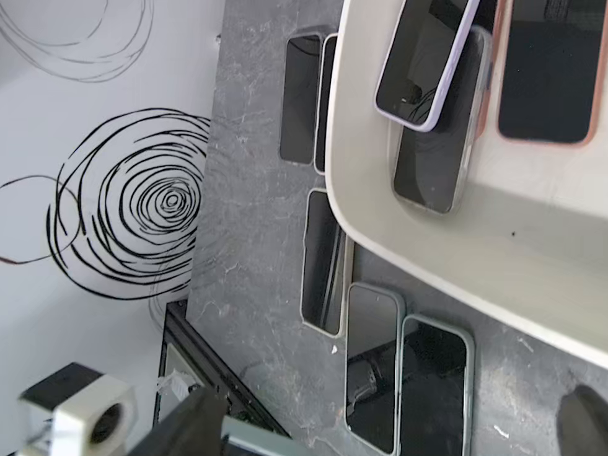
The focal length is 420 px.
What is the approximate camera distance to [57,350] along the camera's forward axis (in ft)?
2.615

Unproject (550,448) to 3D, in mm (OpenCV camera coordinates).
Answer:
(189, 156, 306)

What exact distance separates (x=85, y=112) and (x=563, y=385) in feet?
2.320

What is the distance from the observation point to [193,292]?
804 millimetres

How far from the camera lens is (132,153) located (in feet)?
2.464

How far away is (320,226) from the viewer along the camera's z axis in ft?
1.628

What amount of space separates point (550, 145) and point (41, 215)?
710mm

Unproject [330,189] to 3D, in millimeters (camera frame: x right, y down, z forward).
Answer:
(26, -33, 377)

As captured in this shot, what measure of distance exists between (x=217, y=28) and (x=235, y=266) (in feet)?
1.275

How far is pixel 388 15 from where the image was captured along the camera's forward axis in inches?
14.85

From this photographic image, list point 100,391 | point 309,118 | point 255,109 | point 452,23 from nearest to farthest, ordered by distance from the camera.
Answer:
point 100,391
point 452,23
point 309,118
point 255,109

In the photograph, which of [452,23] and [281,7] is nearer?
[452,23]

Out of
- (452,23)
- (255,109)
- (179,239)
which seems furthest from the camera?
(179,239)

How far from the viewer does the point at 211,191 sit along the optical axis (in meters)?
0.735

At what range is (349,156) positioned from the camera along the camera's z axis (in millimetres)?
390

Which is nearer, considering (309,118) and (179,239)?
(309,118)

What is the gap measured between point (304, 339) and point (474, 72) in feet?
1.209

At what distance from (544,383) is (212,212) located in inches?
21.89

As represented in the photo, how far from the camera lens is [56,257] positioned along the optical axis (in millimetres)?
748

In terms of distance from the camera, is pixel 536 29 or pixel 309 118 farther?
pixel 309 118

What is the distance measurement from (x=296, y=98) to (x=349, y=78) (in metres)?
0.163

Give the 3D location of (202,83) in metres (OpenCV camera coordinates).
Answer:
(-0.172, -0.242, 0.768)

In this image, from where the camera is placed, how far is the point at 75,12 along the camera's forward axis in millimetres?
641
